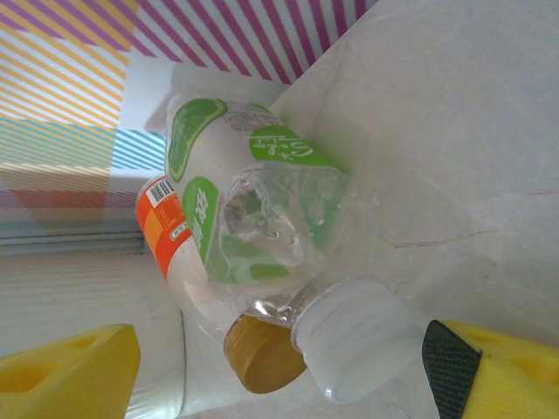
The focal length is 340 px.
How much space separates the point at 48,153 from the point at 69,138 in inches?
1.50

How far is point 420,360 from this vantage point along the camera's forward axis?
112 mm

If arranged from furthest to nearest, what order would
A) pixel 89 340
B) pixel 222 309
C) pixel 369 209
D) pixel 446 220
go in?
pixel 222 309 > pixel 369 209 > pixel 446 220 > pixel 89 340

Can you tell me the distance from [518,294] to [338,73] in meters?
0.106

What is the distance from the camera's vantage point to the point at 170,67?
0.561ft

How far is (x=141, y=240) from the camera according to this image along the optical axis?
26.99 inches

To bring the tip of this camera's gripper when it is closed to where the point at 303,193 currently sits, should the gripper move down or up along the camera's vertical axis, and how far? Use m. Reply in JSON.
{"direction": "up", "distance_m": 0.041}

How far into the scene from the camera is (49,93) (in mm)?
184

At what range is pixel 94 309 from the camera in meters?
0.364

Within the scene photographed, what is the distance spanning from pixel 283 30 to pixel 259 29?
0.011 metres

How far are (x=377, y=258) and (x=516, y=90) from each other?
6.8 cm

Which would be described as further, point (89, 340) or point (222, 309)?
point (222, 309)

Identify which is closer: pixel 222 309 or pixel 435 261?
pixel 435 261

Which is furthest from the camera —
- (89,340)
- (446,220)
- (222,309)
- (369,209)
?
(222,309)

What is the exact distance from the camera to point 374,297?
0.326ft

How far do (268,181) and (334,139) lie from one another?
0.052m

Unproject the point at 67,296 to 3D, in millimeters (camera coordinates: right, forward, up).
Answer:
(-220, 361, -91)

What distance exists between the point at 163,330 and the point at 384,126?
354mm

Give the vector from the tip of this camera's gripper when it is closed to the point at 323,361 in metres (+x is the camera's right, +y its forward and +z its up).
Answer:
(0.012, 0.001, -0.006)

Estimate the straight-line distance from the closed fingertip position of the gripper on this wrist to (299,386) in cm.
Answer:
10.4

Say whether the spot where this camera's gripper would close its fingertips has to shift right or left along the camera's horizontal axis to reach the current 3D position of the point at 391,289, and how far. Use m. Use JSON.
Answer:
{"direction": "right", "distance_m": 0.040}

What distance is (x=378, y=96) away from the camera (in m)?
0.126

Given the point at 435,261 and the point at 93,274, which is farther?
the point at 93,274

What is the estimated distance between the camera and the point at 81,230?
0.598 metres

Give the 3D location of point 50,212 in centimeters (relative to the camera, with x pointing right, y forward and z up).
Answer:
(-29.7, 44.9, -0.2)

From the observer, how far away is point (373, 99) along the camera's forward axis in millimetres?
128

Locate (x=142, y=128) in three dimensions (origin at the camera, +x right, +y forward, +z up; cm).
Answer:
(-9.1, 23.6, 5.7)
